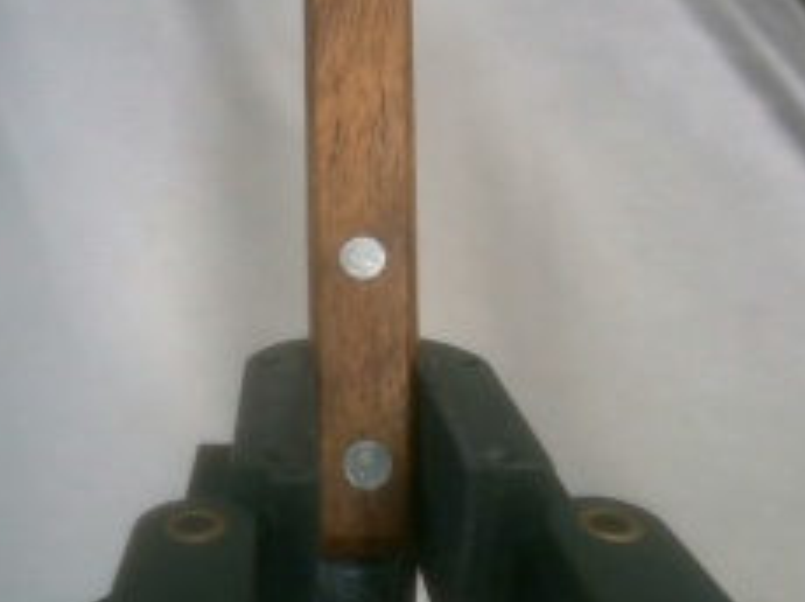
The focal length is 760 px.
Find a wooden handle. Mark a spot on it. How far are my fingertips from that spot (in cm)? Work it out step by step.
Where the fingertips would meet: at (353, 394), depth ≈ 11.2 cm
Wooden handle: at (362, 173), depth ≈ 8.8 cm
Ahead = object depth − fingertip depth = 8.8 − 11.2 = -2.4 cm
Right of the fingertips ≈ -0.1 cm
Down from the fingertips ≈ -2.7 cm
Total distance = √(ahead² + right² + down²) = √((-2.4)² + (-0.1)² + (-2.7)²) = 3.6 cm
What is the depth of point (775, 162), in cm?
17.0
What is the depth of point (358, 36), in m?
0.089
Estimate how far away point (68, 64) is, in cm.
18.9
